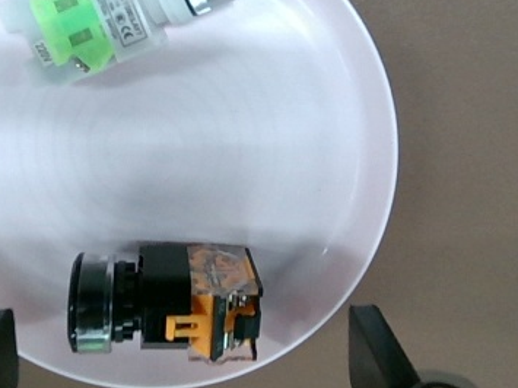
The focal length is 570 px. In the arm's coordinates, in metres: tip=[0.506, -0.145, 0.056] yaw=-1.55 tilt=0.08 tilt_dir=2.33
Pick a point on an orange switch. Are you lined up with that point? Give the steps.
Orange switch: at (165, 301)
Going straight down, the gripper lands at: (197, 242)
Gap right in the picture ≈ -0.009 m
Gap up in the picture ≈ -0.011 m
Picture right, in the arm's axes = (cos(yaw), sin(yaw)) = (cos(-1.55), sin(-1.55)) = (0.021, -1.000)
Picture up, in the arm's axes = (-sin(yaw), cos(yaw)) = (1.000, 0.021)
Move = gap right · picture right + gap up · picture up = -0.009 · (0.021, -1.000) + (-0.011) · (1.000, 0.021) = (-0.011, 0.009) m
Goal = tip + move = (0.506, -0.145) + (-0.011, 0.009) = (0.495, -0.136) m
Length of the move = √((-0.011)² + 0.009²) = 0.014 m
Lined up (within 0.02 m)? 0.014 < 0.02, so yes
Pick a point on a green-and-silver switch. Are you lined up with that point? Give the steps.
Green-and-silver switch: at (121, 6)
Going straight down, the gripper lands at: (197, 242)
Gap right in the picture ≈ -0.021 m
Gap up in the picture ≈ 0.090 m
Picture right, in the arm's axes = (cos(yaw), sin(yaw)) = (cos(-1.55), sin(-1.55)) = (0.021, -1.000)
Picture up, in the arm's axes = (-sin(yaw), cos(yaw)) = (1.000, 0.021)
Move = gap right · picture right + gap up · picture up = -0.021 · (0.021, -1.000) + 0.090 · (1.000, 0.021) = (0.090, 0.023) m
Goal = tip + move = (0.506, -0.145) + (0.090, 0.023) = (0.596, -0.122) m
Length of the move = √(0.090² + 0.023²) = 0.093 m
Lined up (within 0.02 m)? 0.093 ≥ 0.02, so no
